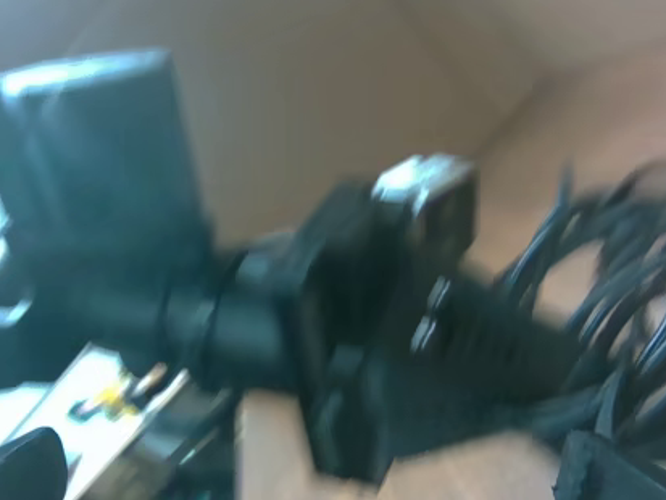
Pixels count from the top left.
Q: i need the depth for pixel [0, 29]
Answer in cm. Tell me briefly.
A: 81.2 cm, roughly.
Q: Which one is deeper in the image, pixel [183, 8] or pixel [208, 295]? Tell me briefly.
A: Probably pixel [183, 8].
Q: depth from camera for pixel [565, 341]
Answer in cm. Answer in a sentence.
A: That's 16.5 cm.
Q: Can you tell how far pixel [647, 123] is from the camera (cm)? Tell me briefly.
A: Looks like 55.6 cm.
